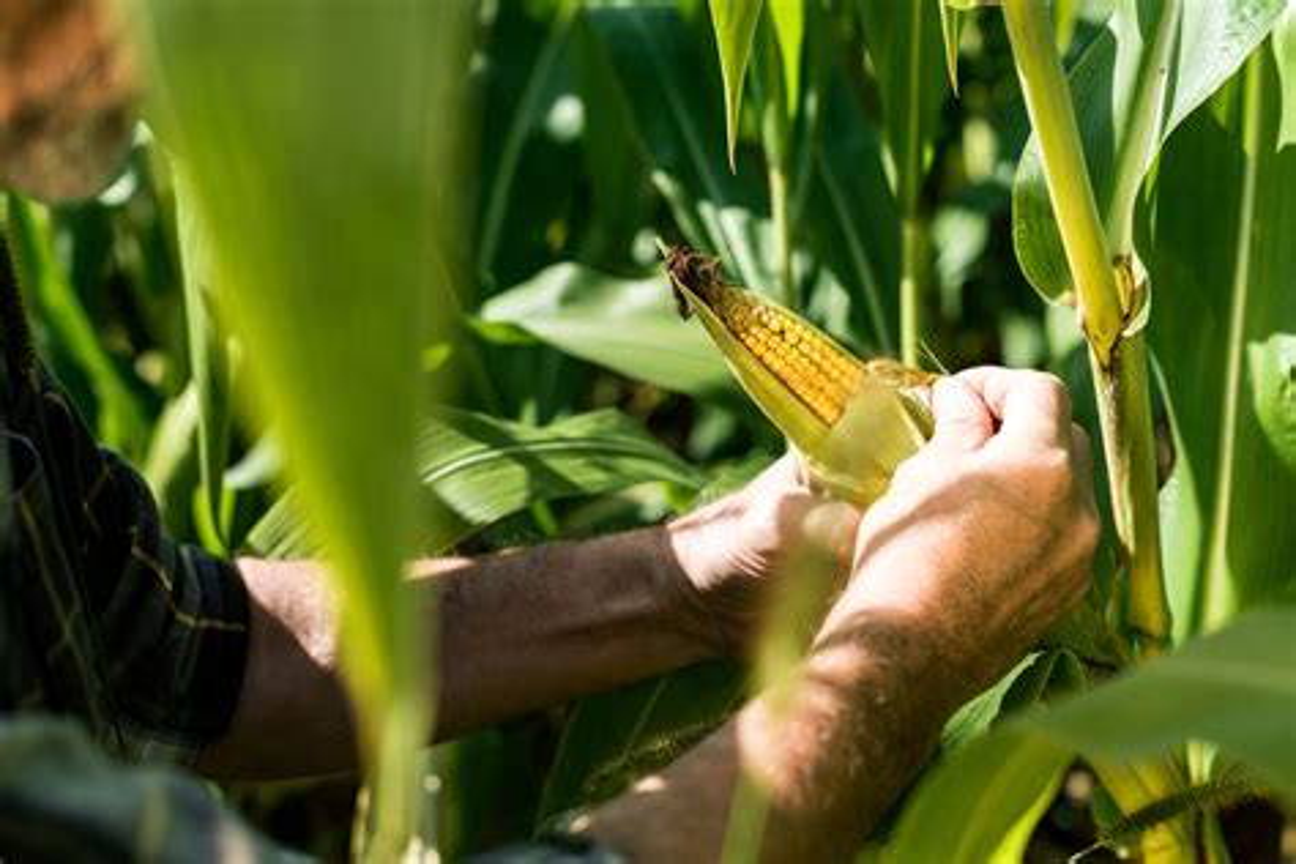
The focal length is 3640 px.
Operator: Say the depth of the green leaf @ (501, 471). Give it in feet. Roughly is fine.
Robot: 7 ft.
